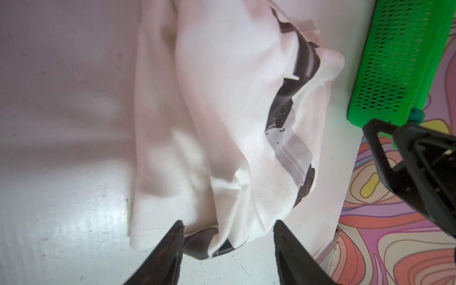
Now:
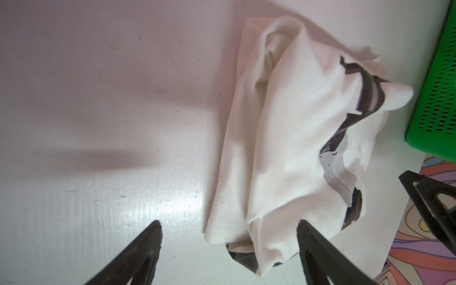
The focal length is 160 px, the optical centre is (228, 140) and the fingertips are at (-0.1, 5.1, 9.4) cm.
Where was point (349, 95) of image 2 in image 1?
[287, 57]
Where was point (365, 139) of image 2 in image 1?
[312, 116]
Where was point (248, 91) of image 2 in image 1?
[152, 41]
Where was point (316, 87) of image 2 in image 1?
[247, 36]
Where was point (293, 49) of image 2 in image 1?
out of view
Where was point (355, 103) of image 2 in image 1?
[292, 67]
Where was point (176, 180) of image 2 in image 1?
[63, 176]
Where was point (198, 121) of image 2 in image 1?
[87, 92]
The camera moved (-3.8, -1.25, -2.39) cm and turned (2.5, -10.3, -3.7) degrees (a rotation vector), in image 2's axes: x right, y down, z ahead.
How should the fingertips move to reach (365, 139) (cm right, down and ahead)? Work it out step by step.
Match in image 1: (312, 116)
Lens distortion: small, but non-square pixels can throw off triangulation
Depth by eye ≈ 22.8 cm
Right of the camera = (x - centre x) · depth / focal length = (365 - 228) · 22.8 / 160 = 19.5 cm
Down from the camera = (y - centre y) · depth / focal length = (139 - 140) · 22.8 / 160 = -0.1 cm
From the fingertips = (right, down, depth) - fingertips = (19.5, -0.1, 22.8) - (-0.1, 5.1, 9.4) = (19.6, -5.2, 13.4) cm
Between the fingers? no
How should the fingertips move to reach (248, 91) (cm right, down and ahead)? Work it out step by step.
Match in image 1: (152, 41)
Lens distortion: small
Without the rotation = (152, 41) rotated by (-2.5, 10.3, 3.7) degrees = (192, 53)
Parallax in x = 192 - 248 = -56 px
Pixels from centre = 192 - 228 = -36 px
Depth = (focal length · move right - pixels from centre · move ahead) / parallax = (160 · (-3.8) - (-36) · (-2.39)) / (-56) = (-608 - 86.04) / (-56) = -694.04 / (-56) = 12.4 cm
Right of the camera ≈ 1.5 cm
Down from the camera ≈ -3.6 cm
From the fingertips = (right, down, depth) - fingertips = (1.5, -3.6, 12.4) - (-0.1, 5.1, 9.4) = (1.6, -8.7, 3.0) cm
Between the fingers? no
